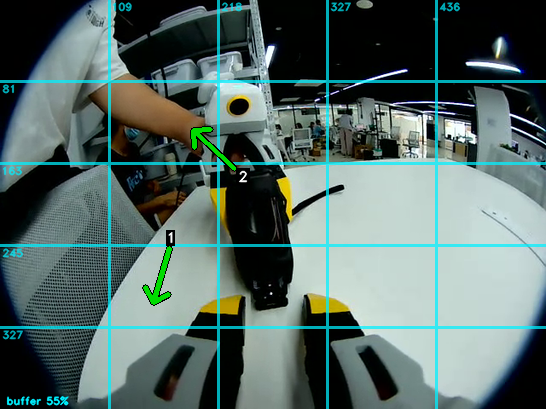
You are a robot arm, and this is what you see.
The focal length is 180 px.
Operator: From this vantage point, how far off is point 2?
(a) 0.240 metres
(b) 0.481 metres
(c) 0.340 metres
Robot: a
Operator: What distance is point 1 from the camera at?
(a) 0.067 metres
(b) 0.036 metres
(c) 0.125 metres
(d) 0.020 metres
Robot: c
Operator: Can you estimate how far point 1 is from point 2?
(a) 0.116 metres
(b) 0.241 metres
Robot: b
